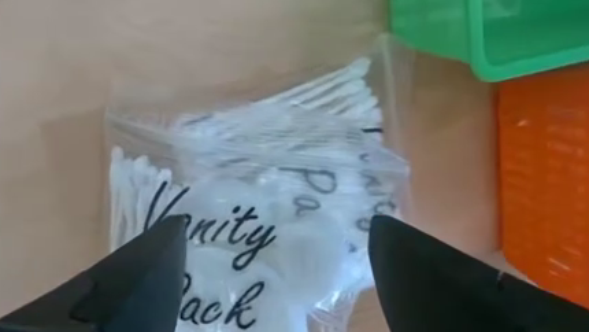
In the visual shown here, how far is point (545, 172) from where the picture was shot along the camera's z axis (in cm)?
19.1

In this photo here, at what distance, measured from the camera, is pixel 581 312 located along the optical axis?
0.220 feet

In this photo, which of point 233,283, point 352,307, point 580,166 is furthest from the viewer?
point 352,307

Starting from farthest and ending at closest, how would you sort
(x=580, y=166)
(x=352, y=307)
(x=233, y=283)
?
(x=352, y=307)
(x=580, y=166)
(x=233, y=283)

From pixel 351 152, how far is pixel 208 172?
4.9 centimetres

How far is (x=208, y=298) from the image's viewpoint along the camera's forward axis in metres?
0.135

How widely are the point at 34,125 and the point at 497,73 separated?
144mm

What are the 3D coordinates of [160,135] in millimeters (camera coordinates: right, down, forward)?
(-47, -11, 151)

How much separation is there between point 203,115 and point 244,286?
60 mm

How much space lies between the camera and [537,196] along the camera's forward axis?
200 mm

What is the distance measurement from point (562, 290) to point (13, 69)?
226 millimetres

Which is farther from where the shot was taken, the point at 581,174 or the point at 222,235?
the point at 581,174

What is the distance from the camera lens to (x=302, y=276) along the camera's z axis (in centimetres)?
14.1

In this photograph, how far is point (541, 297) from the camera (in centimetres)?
7.1

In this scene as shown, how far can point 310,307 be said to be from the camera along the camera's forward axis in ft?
0.462

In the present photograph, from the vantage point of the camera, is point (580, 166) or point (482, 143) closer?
point (580, 166)

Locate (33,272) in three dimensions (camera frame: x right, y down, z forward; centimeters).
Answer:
(-9.0, 3.7, 14.4)

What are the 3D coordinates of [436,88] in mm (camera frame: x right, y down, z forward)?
(61, -34, 200)

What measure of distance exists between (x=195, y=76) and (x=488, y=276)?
4.49 inches

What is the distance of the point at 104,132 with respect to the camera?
0.476ft

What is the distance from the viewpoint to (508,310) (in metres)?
0.066

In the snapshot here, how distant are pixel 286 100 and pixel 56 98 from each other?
77 millimetres
